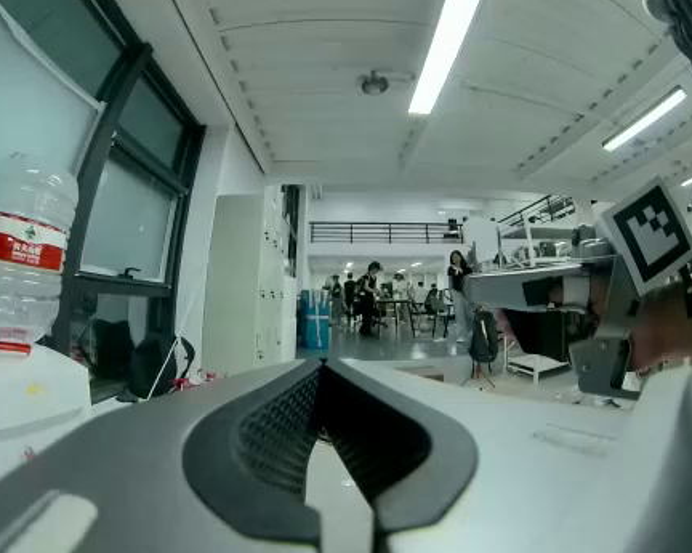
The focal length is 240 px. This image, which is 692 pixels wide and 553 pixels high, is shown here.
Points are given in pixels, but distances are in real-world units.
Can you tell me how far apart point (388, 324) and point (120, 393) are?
135.19 inches

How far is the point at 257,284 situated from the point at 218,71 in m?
1.67

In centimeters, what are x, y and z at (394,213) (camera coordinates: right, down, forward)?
(86.3, -107.5, 411.0)

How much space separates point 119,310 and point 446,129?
340.2 centimetres

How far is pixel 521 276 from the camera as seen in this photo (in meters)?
0.17

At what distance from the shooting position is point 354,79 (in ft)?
5.43

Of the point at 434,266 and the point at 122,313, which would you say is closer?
the point at 122,313

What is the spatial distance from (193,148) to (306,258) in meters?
2.54

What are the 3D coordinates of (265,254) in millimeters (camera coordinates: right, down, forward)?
(-611, -164, 1759)

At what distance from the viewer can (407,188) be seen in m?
3.07

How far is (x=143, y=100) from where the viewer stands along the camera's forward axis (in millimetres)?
1071

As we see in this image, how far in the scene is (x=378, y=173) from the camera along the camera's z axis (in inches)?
119.23

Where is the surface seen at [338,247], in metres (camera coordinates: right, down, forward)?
(-0.117, -0.481, 4.026)

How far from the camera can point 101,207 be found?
2.963ft

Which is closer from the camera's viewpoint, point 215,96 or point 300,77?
point 215,96

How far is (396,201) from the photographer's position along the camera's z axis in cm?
414.2

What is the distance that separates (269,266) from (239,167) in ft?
3.60

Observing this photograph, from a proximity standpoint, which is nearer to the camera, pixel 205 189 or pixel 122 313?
pixel 122 313

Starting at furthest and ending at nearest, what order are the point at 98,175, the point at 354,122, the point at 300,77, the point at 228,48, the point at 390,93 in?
the point at 354,122
the point at 390,93
the point at 300,77
the point at 228,48
the point at 98,175

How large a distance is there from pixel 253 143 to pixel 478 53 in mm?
2297

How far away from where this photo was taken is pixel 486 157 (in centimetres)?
282.0

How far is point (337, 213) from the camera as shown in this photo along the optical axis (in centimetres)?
408.8

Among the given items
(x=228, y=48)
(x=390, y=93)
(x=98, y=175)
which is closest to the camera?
(x=98, y=175)
